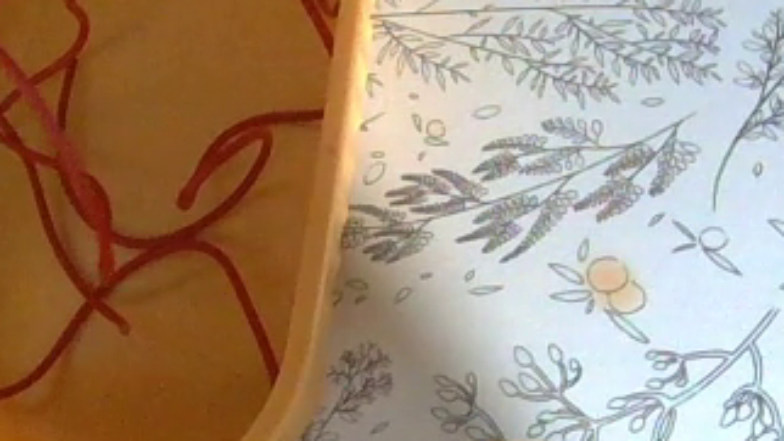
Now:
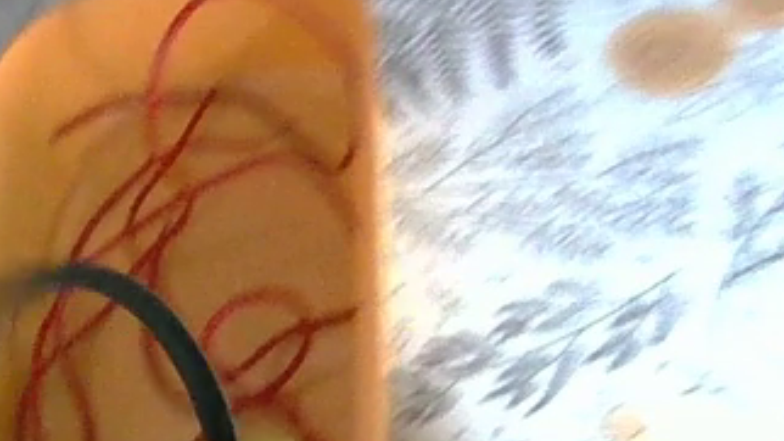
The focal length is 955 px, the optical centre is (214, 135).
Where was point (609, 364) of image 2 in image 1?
[600, 213]
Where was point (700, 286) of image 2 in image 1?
[712, 135]
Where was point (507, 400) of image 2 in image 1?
[484, 244]
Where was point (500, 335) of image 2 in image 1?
[484, 173]
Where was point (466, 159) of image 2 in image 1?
out of view
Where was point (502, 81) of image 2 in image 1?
out of view
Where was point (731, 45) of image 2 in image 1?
out of view
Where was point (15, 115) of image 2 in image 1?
out of view
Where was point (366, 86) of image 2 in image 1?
out of view
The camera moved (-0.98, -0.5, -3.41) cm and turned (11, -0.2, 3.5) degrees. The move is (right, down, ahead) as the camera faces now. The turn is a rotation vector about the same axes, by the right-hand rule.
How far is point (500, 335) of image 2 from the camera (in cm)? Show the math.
In image 1: (484, 173)
Lens distortion: small
Corrected for the turn = (484, 173) rotated by (-11, 0.2, -3.5) degrees = (502, 343)
Disparity in y = 343 - 335 = 8 px, too small to triangulate
Depth by eye ≈ 31.4 cm
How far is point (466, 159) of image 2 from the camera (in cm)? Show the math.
In image 1: out of view, so can't triangulate
Depth by eye ≈ 35.5 cm
